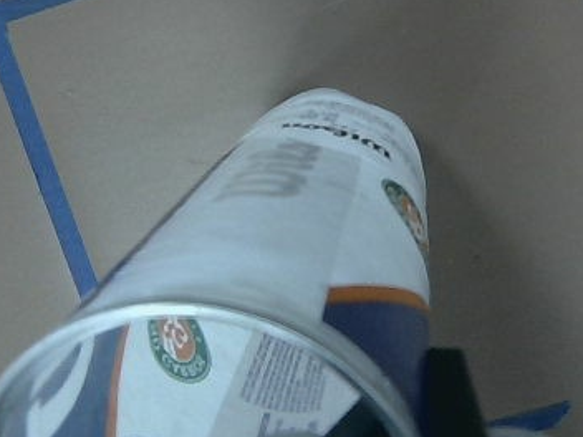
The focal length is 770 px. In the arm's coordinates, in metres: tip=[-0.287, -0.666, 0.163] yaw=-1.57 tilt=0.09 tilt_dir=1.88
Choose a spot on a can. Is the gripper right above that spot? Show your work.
Can: pixel (267, 312)
Spot straight below the gripper: (415, 208)
Offset right in the image ≈ -0.025 m
Offset up in the image ≈ 0.030 m, after correcting for the viewing angle (in raw pixels, the point is below the landing spot)
Image right, in the arm's axes = (cos(yaw), sin(yaw)) = (cos(-1.57), sin(-1.57)) = (0.001, -1.000)
Image up, in the arm's axes = (-sin(yaw), cos(yaw)) = (1.000, 0.001)
Move = offset right · image right + offset up · image up = -0.025 · (0.001, -1.000) + 0.030 · (1.000, 0.001) = (0.030, 0.025) m
Target = tip + move = (-0.287, -0.666) + (0.030, 0.025) = (-0.257, -0.641) m
Length of the move = √(0.030² + 0.025²) = 0.039 m
Lined up (within 0.02 m)? 0.039 ≥ 0.02, so no
